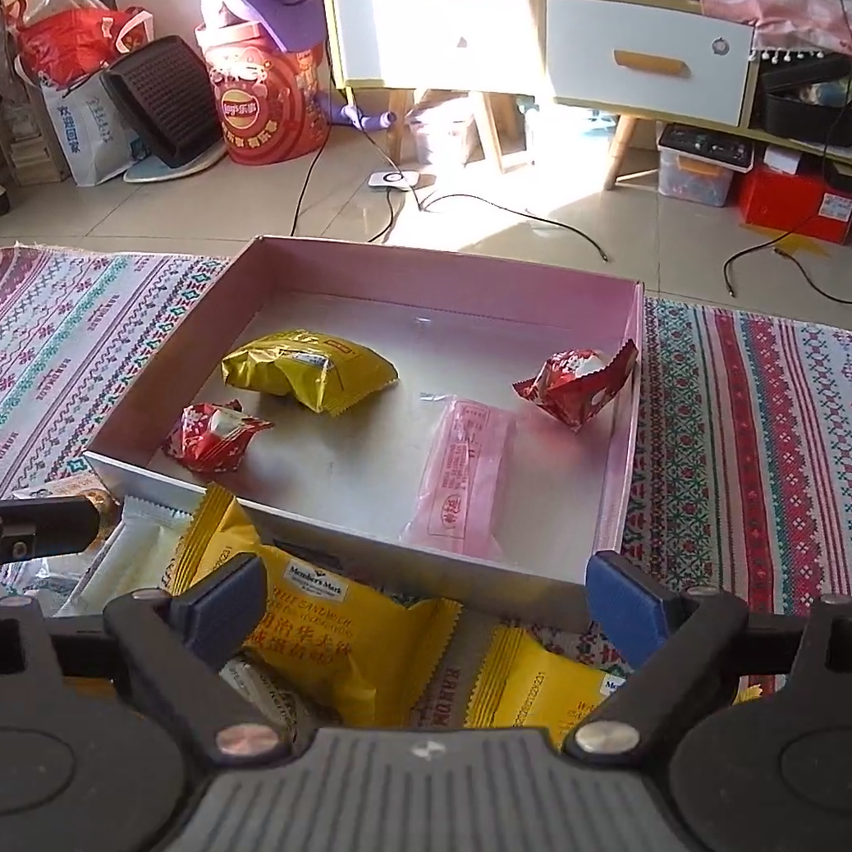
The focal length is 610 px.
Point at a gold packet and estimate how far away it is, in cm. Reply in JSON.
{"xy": [328, 374], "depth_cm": 30.5}
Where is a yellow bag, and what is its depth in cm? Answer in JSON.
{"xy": [346, 644], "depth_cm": 20.3}
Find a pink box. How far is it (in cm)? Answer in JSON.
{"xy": [328, 489], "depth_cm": 30.4}
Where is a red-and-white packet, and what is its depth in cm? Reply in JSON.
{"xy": [574, 385], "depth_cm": 28.2}
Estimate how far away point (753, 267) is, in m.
0.946
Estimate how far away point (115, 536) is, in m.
0.250
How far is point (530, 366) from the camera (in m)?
0.354
